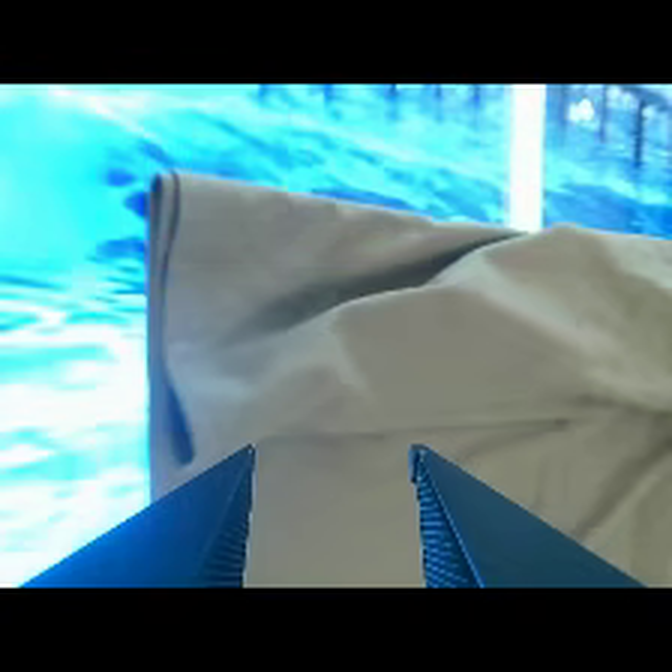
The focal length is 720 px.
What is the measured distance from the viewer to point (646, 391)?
18.92 inches

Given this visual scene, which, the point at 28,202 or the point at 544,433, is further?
the point at 544,433

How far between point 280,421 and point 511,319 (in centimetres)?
16.0

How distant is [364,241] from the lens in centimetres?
40.2

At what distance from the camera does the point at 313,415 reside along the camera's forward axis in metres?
0.373

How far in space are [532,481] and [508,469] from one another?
20 millimetres

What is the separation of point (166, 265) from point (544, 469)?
268 mm

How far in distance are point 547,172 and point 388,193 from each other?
13.5cm

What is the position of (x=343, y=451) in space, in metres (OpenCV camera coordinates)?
(0.016, 0.056, 0.390)

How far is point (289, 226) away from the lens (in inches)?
14.97

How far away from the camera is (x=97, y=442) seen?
34.1 cm

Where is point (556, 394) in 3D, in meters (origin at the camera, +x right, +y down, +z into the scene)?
(0.153, 0.029, 0.452)

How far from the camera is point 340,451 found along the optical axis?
1.277 feet

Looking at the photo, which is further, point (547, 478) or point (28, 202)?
point (547, 478)

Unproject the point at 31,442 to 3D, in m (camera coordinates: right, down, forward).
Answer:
(-0.128, 0.043, 0.328)

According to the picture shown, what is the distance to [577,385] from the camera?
0.454 m

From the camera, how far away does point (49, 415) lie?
1.090 ft

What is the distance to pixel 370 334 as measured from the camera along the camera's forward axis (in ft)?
1.296

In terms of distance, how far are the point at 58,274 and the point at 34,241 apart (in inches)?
0.72

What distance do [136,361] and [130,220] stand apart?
70mm
